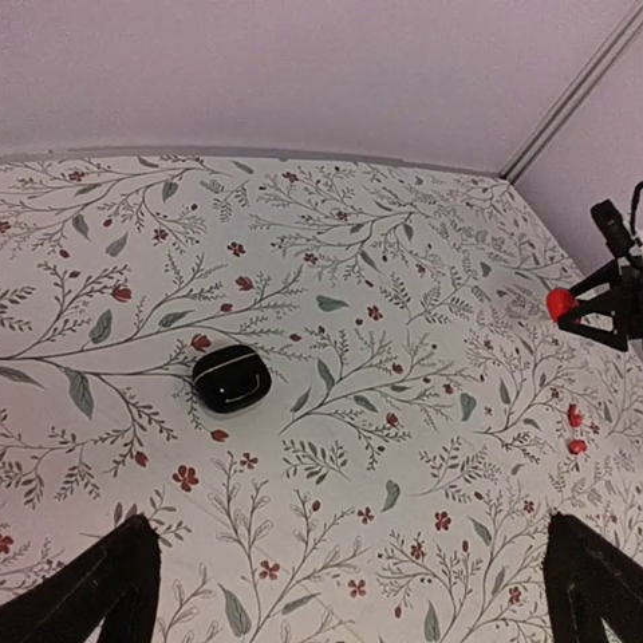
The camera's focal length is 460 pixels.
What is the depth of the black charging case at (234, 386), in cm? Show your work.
Real size ≈ 4.4 cm
Endpoints: (217, 351), (245, 407)
Apparent size = √((245 - 217)² + (407 - 351)²) = 63 px
Depth = focal length × real size / apparent size = 460 × 4.4 / 63 = 32.1 cm
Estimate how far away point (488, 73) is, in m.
0.593
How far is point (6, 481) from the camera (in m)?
0.208
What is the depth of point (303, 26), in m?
0.412
